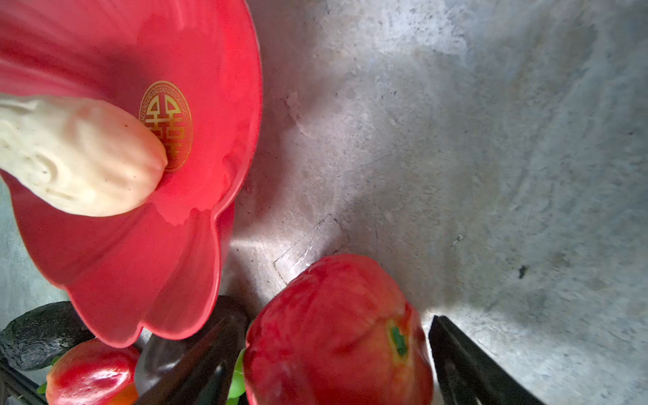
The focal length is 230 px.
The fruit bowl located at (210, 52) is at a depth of 6 in.
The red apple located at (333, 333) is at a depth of 3 in.
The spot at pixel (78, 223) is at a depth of 7 in.
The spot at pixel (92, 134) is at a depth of 5 in.
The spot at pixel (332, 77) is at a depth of 5 in.
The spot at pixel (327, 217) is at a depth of 5 in.
